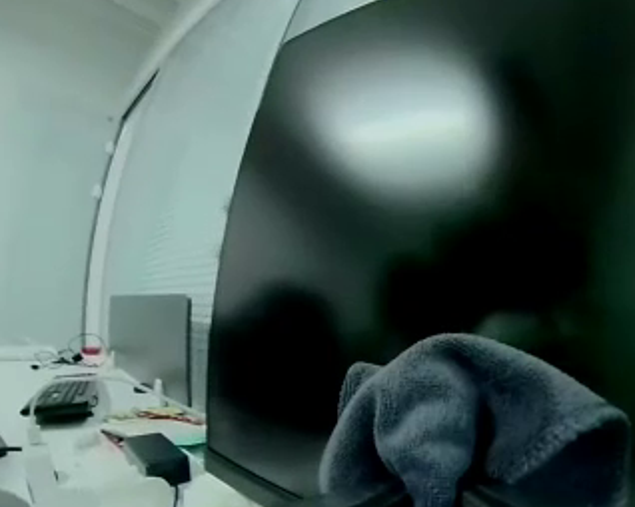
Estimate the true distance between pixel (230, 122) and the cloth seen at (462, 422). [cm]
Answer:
about 85.8 centimeters
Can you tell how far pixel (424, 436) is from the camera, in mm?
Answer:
about 78 millimeters
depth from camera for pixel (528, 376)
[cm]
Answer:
about 7.2 centimeters
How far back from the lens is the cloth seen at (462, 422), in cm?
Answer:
about 7.6 centimeters
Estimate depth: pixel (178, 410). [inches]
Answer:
about 25.1 inches
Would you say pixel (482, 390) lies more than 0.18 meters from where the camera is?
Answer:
no
